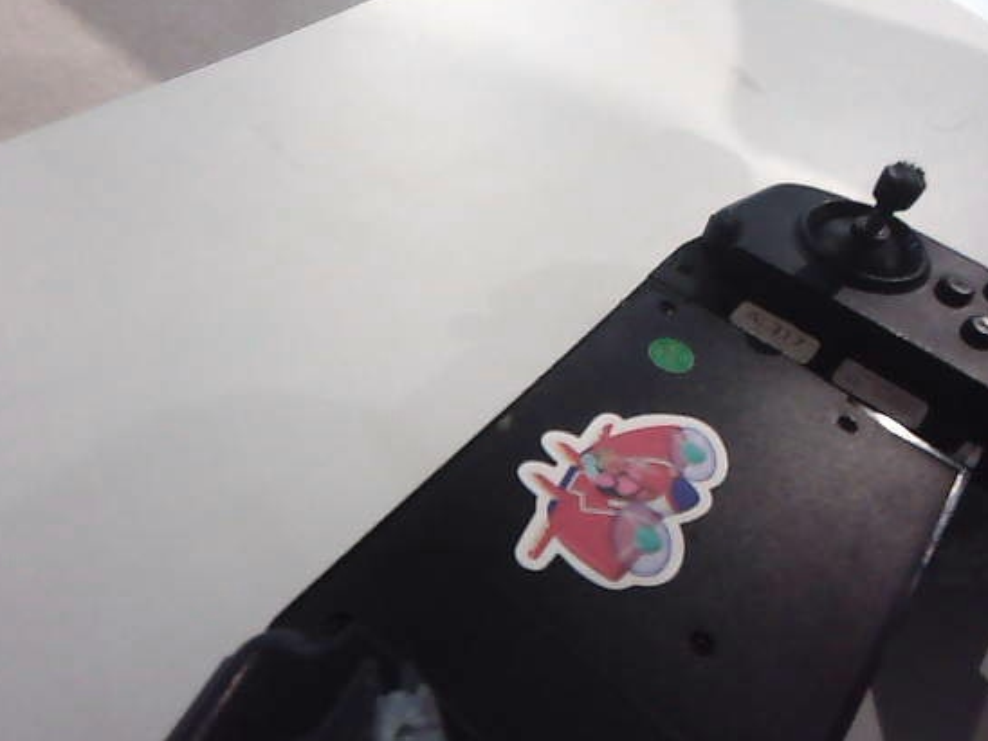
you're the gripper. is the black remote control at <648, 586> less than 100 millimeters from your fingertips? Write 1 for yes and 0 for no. 1
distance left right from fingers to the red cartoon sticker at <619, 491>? right 39 millimeters
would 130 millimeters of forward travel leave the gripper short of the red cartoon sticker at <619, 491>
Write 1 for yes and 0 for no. 0
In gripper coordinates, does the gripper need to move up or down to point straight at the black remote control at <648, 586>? down
